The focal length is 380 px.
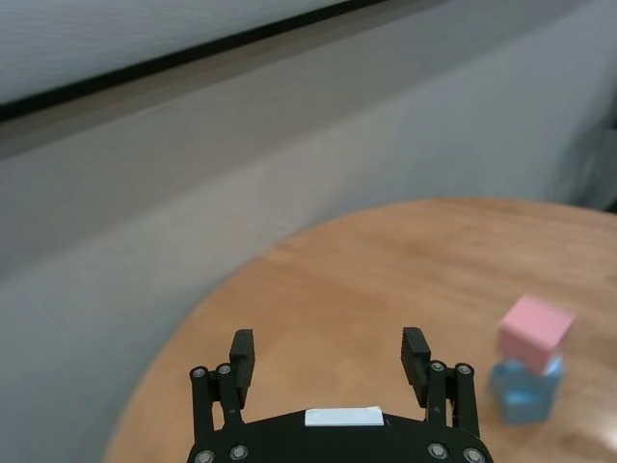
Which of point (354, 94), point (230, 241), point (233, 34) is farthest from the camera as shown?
point (354, 94)

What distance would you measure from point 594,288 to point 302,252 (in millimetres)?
299

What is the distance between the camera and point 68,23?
270 millimetres

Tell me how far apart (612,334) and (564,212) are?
176 millimetres

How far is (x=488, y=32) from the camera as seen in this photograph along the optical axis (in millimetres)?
606

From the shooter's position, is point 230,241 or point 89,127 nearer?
point 89,127

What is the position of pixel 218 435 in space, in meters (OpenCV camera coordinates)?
(-0.025, 0.057, 0.108)

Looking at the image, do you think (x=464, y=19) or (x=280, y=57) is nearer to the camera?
(x=280, y=57)

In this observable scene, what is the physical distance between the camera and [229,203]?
43.1cm

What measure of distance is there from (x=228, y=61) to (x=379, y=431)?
0.360 meters

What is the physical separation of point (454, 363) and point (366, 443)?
9.44 inches

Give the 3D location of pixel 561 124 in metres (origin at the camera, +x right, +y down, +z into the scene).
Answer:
(0.633, -0.272, 0.920)

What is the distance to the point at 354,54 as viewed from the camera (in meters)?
0.459

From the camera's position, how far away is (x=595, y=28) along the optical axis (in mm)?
836

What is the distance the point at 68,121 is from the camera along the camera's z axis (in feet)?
1.006

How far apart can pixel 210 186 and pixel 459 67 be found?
0.447 metres

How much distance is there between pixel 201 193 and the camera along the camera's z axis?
0.405 m

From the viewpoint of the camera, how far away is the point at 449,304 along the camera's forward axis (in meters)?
0.363

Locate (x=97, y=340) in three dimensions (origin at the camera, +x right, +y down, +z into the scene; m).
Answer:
(-0.215, 0.109, 0.392)

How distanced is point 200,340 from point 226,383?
10.65 inches

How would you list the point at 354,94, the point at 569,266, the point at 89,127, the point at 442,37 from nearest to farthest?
the point at 89,127 → the point at 569,266 → the point at 354,94 → the point at 442,37

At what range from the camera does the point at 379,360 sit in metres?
0.329

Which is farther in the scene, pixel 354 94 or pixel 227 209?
pixel 354 94
